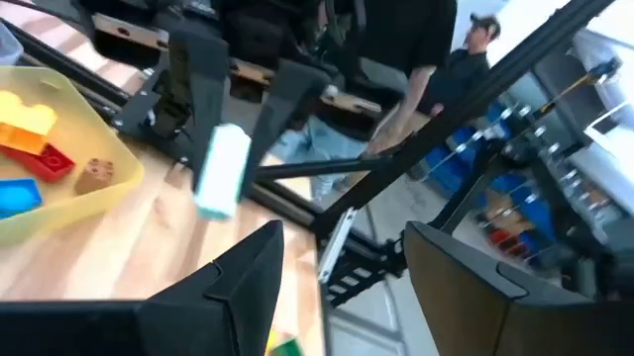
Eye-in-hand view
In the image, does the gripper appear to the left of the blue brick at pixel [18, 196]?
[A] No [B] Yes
[A] No

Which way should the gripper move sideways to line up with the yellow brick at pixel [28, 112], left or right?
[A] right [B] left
[B] left

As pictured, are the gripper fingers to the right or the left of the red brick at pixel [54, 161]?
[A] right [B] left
[A] right

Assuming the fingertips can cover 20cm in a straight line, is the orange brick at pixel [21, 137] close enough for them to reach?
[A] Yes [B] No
[B] No

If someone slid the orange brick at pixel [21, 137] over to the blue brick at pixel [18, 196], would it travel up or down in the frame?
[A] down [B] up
[A] down

